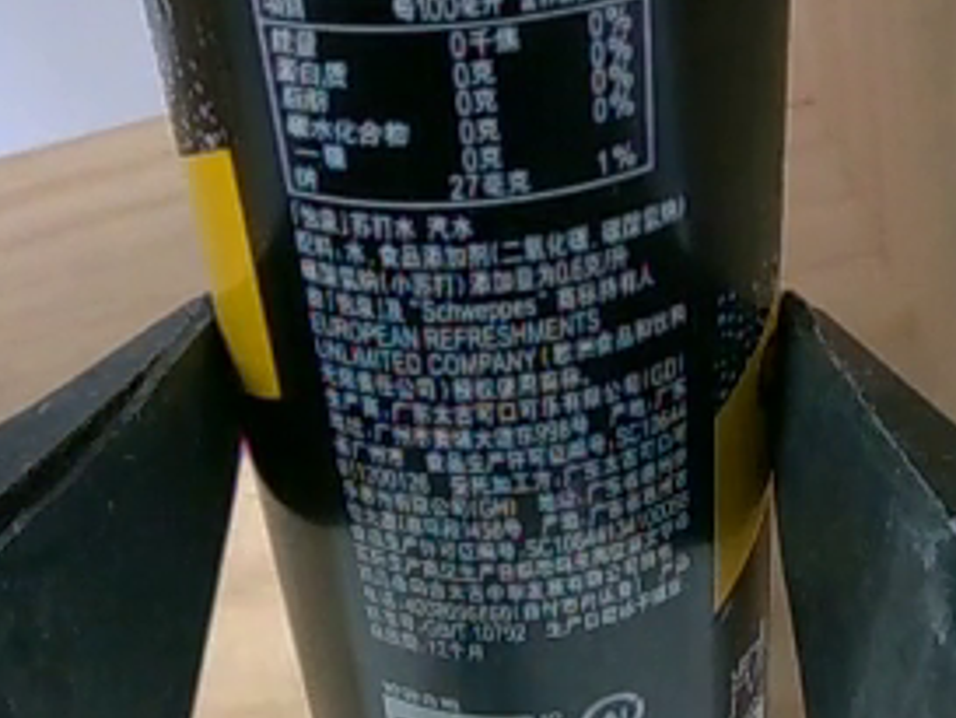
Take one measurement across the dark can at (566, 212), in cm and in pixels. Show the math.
Actual size ≈ 5.1 cm
Edges: (201, 222), (778, 207)
Size in the image = sqrt((778 - 201)^2 + (222 - 207)^2) = 577 px
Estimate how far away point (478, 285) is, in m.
0.109
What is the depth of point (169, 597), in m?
0.121
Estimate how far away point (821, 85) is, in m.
0.256
